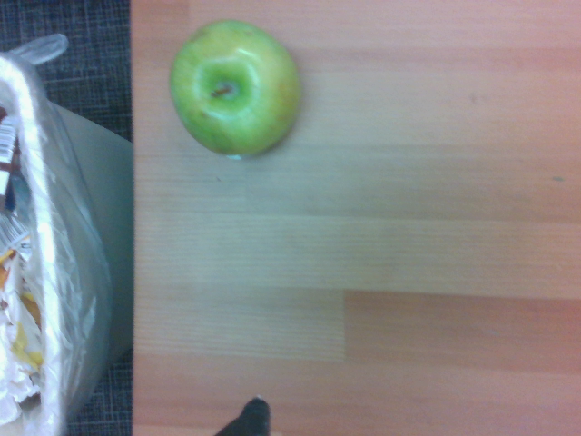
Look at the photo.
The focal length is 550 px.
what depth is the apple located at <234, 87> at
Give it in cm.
30.3
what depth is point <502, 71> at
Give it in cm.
33.8
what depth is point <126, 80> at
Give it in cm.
111.0
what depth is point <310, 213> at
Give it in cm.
34.4
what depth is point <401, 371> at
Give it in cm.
33.9
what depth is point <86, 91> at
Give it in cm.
111.4
